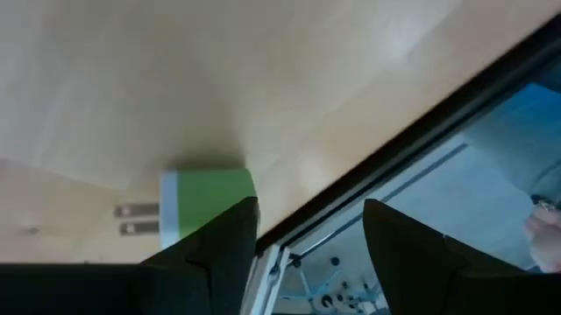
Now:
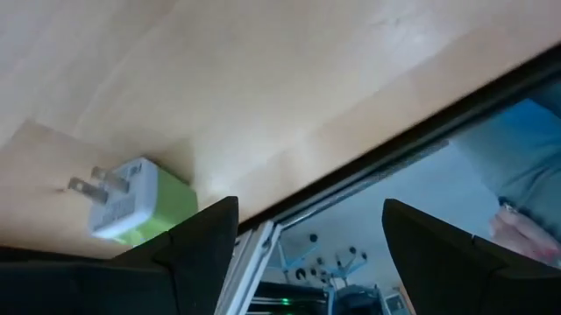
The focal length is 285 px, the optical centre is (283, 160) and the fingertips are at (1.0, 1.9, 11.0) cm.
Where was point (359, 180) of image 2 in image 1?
[367, 189]
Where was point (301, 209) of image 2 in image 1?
[308, 228]
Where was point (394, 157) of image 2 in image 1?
[400, 160]
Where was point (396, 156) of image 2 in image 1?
[402, 158]
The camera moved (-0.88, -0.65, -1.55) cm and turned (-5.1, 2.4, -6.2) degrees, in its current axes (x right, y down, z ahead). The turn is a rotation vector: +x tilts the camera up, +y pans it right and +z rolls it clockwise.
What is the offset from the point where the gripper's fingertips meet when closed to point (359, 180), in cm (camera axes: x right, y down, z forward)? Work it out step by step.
Same point in image 1: (367, 189)
Lens distortion: small
With the camera's turn undone = (367, 189) rotated by (5.1, -2.4, 6.2) degrees = (352, 171)
Parallax in y = 171 − 180 = -9 px, too small to triangulate
Depth ≈ 18.9 cm
Right of the camera = (x − centre x) × depth ÷ focal length = (359 − 283) × 18.9 ÷ 285 = 5.0 cm
Down from the camera = (y − centre y) × depth ÷ focal length = (180 − 160) × 18.9 ÷ 285 = 1.3 cm
Offset = (right, down, depth) − fingertips = (5.0, 1.3, 18.9) − (1.0, 1.9, 11.0) = (4.0, -0.6, 7.9) cm
Between the fingers? no
